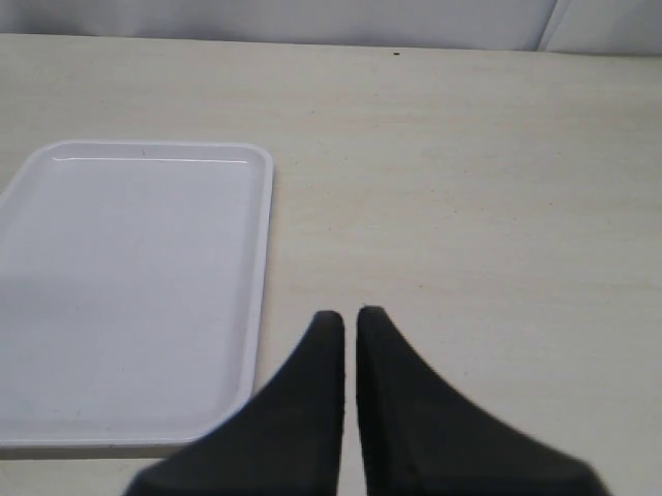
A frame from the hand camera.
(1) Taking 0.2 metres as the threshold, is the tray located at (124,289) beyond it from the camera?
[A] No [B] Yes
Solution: [B]
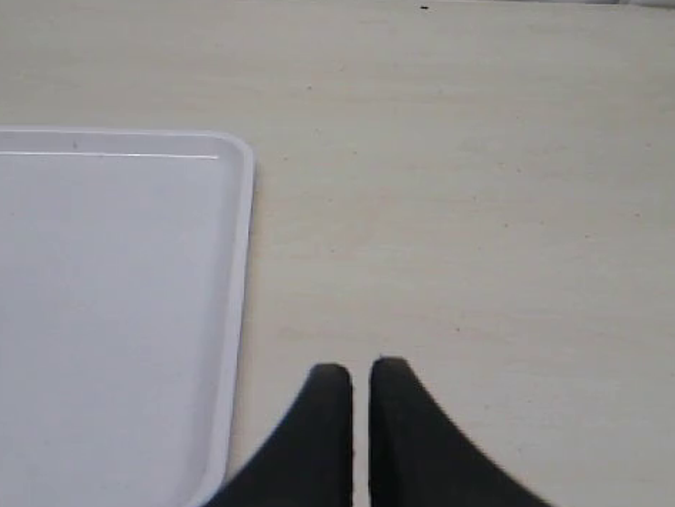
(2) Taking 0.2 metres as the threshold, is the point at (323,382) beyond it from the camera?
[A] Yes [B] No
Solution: [B]
